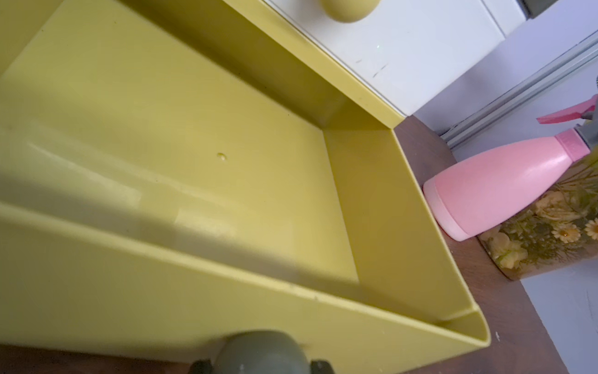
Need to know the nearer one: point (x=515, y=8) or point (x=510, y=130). point (x=515, y=8)
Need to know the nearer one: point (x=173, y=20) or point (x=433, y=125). point (x=173, y=20)
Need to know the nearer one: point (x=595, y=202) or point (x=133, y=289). point (x=133, y=289)
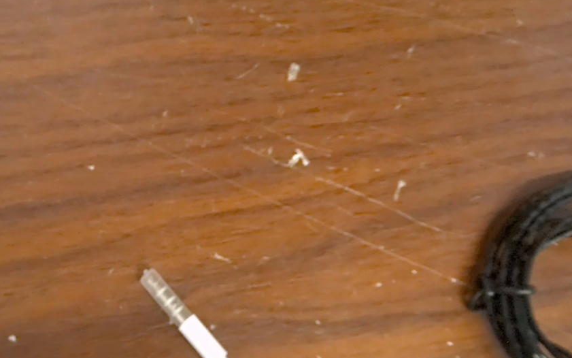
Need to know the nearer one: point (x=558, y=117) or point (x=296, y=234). point (x=296, y=234)
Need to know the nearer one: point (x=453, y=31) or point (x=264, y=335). point (x=264, y=335)
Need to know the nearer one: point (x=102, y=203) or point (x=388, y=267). point (x=102, y=203)
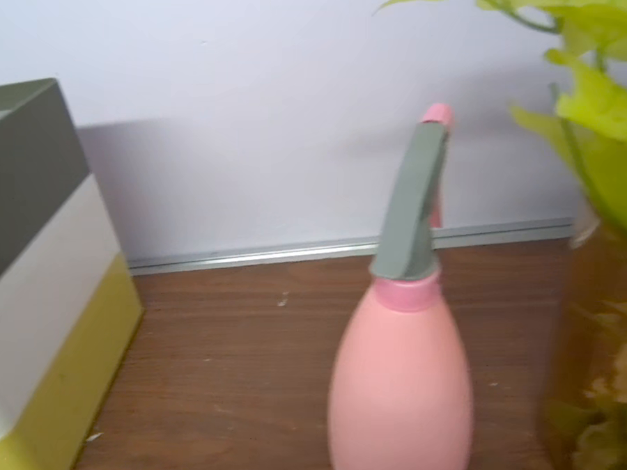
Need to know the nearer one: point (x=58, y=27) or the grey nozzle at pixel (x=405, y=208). the grey nozzle at pixel (x=405, y=208)
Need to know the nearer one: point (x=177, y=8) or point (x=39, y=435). point (x=39, y=435)
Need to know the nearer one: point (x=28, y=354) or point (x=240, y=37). point (x=28, y=354)
